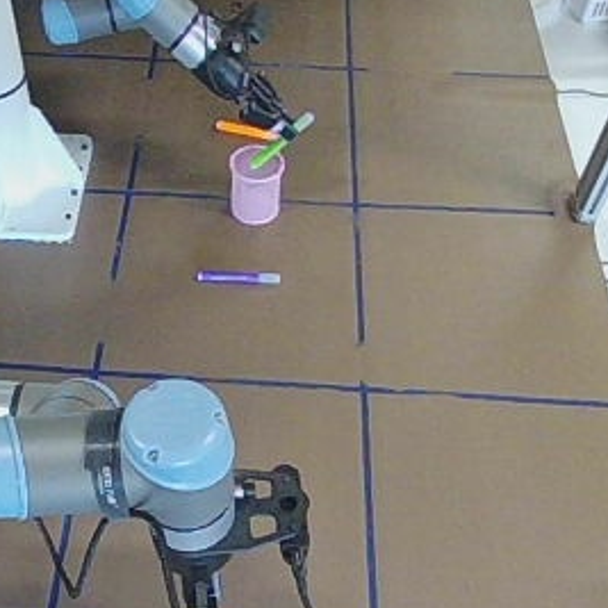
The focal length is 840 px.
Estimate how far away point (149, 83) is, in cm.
166.8
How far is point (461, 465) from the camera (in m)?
1.163
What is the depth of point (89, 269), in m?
1.376
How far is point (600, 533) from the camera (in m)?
1.105
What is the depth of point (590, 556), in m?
1.085
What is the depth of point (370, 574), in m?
1.067
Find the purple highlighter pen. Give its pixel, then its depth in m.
(206, 276), 1.357 m
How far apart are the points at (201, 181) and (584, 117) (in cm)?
87.3
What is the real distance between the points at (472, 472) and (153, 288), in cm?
56.5
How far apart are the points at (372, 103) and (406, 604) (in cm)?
101.7
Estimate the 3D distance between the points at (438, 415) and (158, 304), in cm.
46.4
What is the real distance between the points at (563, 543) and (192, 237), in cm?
74.4
